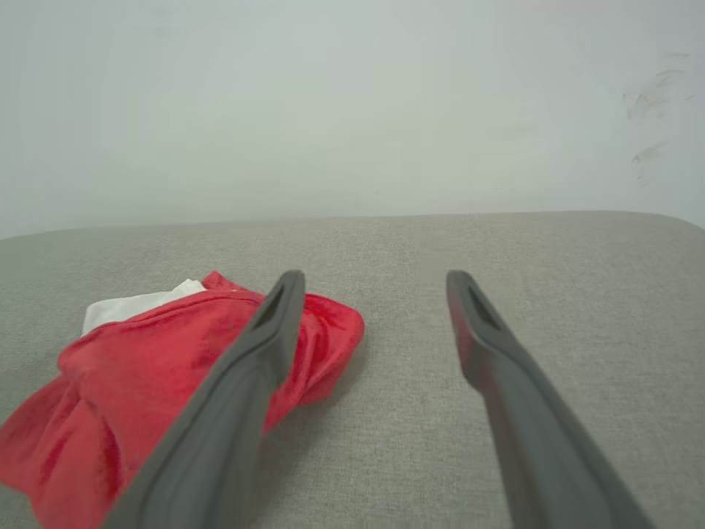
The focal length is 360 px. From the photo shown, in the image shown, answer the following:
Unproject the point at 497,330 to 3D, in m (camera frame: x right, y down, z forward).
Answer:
(0.034, 0.015, 0.082)

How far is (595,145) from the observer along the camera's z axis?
1.772ft

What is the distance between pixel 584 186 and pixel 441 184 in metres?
0.240

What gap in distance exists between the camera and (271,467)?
22.0 centimetres

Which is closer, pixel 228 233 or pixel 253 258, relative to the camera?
pixel 253 258

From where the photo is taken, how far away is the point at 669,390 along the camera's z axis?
0.740 ft

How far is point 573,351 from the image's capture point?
0.852ft

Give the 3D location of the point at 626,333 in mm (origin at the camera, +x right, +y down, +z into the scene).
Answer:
(217, 55, 267)

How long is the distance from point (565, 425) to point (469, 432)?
0.181 m

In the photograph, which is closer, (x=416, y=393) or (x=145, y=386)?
(x=145, y=386)

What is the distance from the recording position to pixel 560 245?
0.380 meters

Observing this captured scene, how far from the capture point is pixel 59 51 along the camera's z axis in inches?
23.37

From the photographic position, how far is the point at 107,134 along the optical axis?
66.3 cm

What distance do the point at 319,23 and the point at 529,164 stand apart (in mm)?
392

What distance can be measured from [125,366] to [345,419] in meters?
0.133

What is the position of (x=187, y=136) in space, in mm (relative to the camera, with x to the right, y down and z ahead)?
(-290, -227, 639)

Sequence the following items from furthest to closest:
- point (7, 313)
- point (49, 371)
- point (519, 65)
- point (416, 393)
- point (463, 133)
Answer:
point (463, 133) → point (519, 65) → point (7, 313) → point (49, 371) → point (416, 393)

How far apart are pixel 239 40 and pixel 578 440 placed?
0.645m

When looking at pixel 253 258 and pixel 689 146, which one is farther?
pixel 689 146

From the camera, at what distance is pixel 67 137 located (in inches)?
26.82

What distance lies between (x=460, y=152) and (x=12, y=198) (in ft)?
3.103

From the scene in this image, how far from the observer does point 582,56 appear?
1.571 ft

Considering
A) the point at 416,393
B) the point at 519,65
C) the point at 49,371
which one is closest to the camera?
the point at 416,393
